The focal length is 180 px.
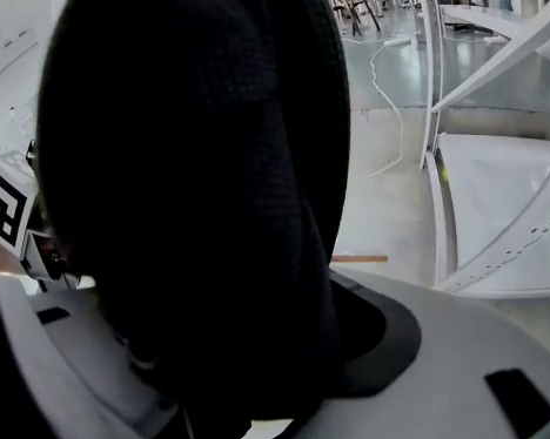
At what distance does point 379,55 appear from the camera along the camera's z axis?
90.3 cm

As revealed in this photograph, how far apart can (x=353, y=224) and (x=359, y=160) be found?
366 millimetres

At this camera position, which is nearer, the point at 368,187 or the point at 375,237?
the point at 375,237

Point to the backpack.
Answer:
(199, 159)

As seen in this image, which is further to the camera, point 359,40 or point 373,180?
point 359,40

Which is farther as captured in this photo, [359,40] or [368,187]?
[359,40]

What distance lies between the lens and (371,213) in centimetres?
73.1

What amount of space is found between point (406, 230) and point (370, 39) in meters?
2.10

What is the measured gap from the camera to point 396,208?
0.68 meters

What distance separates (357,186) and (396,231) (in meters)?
0.29

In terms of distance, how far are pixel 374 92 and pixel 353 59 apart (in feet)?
2.59

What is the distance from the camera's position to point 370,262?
0.64 meters

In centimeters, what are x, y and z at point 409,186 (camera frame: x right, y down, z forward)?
(60.9, -12.4, 69.0)

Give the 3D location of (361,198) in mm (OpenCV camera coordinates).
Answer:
(403, -84, 783)

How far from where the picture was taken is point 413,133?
0.60m

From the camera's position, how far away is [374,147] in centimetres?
75.4

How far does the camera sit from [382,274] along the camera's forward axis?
60.9cm

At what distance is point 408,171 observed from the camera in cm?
71.4
